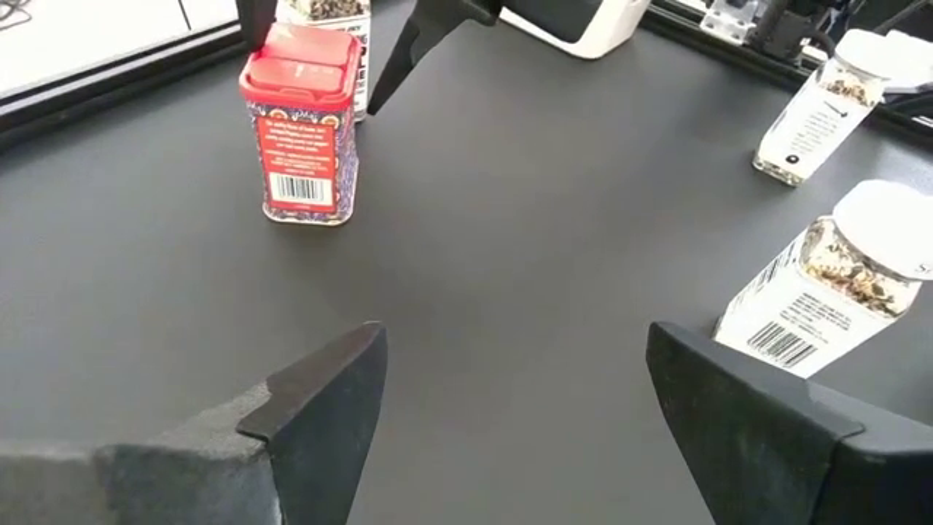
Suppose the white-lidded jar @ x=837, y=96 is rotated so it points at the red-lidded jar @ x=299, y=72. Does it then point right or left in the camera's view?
left
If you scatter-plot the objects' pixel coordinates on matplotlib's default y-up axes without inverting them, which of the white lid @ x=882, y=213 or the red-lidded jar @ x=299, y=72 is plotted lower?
the red-lidded jar
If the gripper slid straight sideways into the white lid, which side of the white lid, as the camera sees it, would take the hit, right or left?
left
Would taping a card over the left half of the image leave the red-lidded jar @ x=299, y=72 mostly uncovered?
no
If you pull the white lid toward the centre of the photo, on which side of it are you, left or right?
left
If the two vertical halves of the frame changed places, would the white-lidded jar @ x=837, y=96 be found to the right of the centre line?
no
